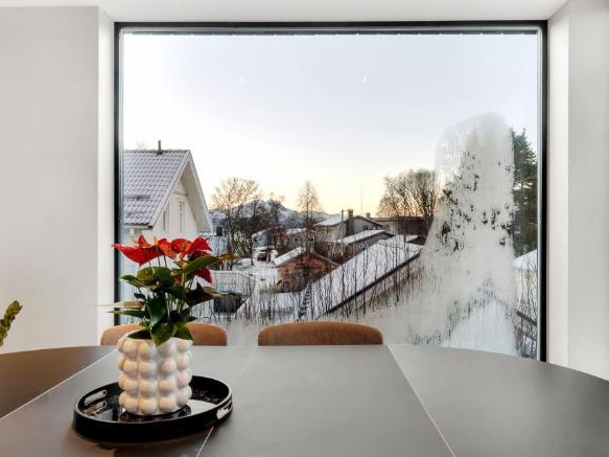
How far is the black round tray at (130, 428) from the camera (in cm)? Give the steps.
Edges: (72, 418), (232, 405)
Real size: about 35.2 cm
Size in the image = sqrt((232 - 72)^2 + (418 - 405)^2) = 161 px
Focal length: about 540 px
Depth = focal length * real size / size in the image = 540 * 35.2 / 161 = 118.1 cm
